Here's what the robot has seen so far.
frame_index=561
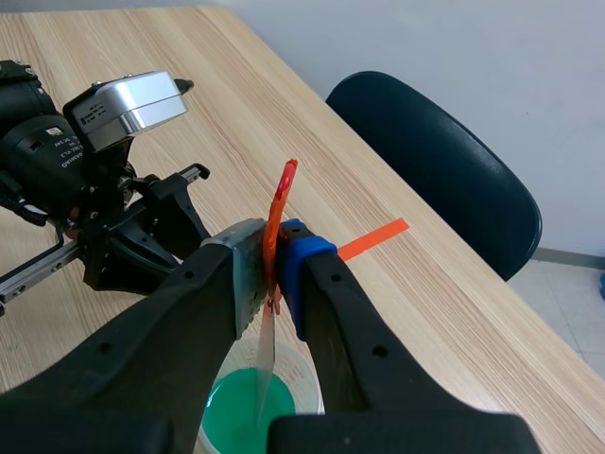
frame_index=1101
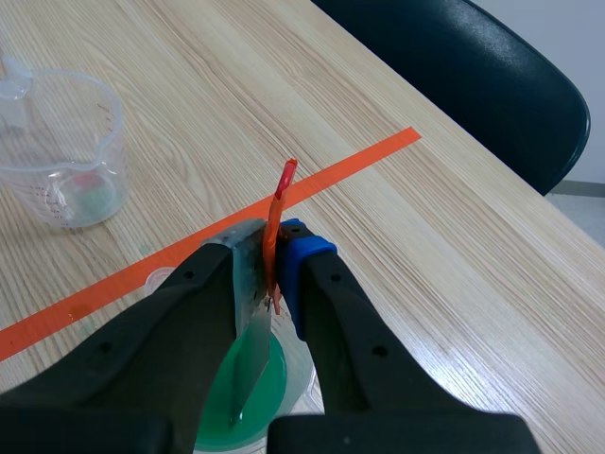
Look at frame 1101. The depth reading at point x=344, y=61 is 48.1 cm.
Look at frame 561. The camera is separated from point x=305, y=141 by 59.7 cm.
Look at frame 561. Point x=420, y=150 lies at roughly 61.1 cm from the camera.
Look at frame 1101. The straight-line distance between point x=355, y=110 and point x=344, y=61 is 9.4 cm.
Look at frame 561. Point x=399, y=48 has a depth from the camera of 88.5 cm.
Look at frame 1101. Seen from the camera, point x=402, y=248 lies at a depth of 34.1 cm.
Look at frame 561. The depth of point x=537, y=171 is 119.6 cm.
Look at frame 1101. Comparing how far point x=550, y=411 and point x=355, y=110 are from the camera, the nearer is point x=550, y=411.
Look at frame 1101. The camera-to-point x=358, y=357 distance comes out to 6.4 cm.
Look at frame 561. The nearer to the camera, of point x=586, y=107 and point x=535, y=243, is point x=535, y=243.
